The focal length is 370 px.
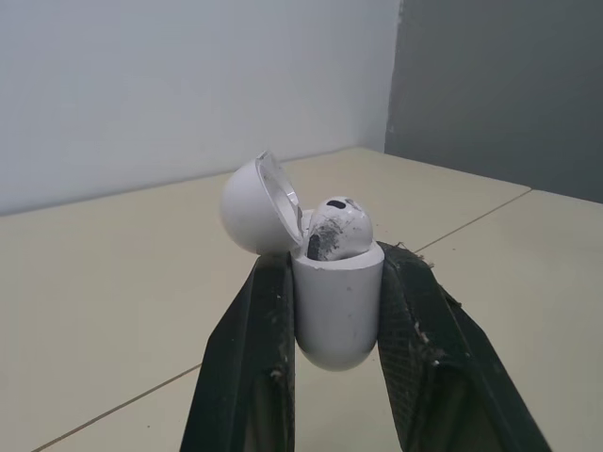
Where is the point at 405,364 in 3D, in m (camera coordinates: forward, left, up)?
(0.066, -0.019, -0.025)

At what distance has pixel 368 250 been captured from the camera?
0.08 m

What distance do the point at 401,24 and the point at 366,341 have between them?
913 mm

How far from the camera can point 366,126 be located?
89.0cm

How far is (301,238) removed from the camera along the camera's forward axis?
0.08 m

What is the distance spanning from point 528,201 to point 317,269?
1.945 ft

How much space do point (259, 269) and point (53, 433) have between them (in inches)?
8.05

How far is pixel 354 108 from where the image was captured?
85.1 centimetres

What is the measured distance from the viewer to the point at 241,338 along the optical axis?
0.06m

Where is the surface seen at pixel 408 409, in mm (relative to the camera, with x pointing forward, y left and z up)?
(66, -19, -33)

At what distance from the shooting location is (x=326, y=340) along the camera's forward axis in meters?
0.08

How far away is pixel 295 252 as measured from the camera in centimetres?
8.1

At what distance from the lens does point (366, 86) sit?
85.3 centimetres

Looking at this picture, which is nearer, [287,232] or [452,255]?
[287,232]

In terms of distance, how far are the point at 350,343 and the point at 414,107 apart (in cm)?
87.3

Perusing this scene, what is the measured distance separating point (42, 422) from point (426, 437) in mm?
229

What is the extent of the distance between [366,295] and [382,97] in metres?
0.90

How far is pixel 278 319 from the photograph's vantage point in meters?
0.06

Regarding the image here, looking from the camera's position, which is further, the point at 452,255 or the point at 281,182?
the point at 452,255

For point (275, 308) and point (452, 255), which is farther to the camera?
point (452, 255)

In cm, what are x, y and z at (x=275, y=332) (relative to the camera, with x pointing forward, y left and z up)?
(6.3, 0.5, -1.8)
